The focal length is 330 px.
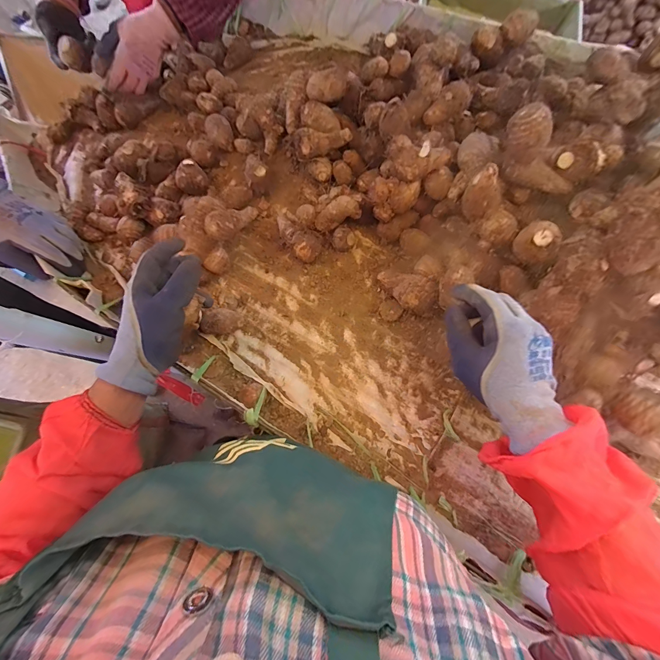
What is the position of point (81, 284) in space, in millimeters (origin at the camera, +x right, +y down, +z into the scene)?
(-333, -62, 438)

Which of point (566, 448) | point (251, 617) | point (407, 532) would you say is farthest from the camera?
point (566, 448)

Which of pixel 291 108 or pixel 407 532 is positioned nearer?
pixel 407 532

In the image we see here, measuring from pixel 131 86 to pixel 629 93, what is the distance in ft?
2.533

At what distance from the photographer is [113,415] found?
0.323 m

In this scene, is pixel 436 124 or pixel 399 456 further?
pixel 436 124

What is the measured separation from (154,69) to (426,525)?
33.30 inches

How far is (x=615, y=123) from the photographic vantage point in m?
0.405

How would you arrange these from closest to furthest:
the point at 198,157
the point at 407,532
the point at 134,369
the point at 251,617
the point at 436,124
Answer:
1. the point at 251,617
2. the point at 407,532
3. the point at 134,369
4. the point at 436,124
5. the point at 198,157

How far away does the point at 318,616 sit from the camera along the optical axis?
0.535ft

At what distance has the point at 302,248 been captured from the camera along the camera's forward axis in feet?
1.624

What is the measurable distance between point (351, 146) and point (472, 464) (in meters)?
0.523

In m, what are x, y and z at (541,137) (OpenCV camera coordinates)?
(0.243, -0.221, 0.376)

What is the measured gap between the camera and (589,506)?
0.240m

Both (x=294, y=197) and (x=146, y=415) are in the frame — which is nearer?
(x=294, y=197)

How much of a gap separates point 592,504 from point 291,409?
1.028ft

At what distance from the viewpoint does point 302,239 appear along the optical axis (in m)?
0.498

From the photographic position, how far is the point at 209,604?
163mm

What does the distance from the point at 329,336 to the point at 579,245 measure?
0.310m

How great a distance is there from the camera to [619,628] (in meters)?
0.232

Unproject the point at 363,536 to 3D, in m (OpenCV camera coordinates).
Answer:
(0.022, 0.135, 0.213)

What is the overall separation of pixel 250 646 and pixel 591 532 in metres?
0.249

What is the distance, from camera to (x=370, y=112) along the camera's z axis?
51.2 centimetres
